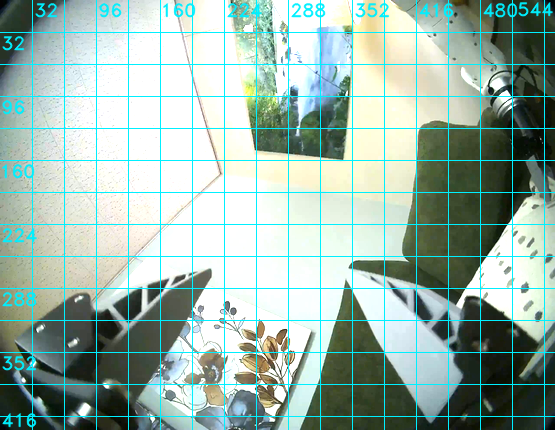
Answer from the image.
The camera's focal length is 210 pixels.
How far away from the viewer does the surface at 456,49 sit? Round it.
11 inches.
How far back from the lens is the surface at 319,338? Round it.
40 inches.
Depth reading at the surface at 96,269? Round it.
50 inches.
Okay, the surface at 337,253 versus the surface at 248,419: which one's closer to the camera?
The surface at 248,419.
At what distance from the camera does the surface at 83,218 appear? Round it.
46 inches.
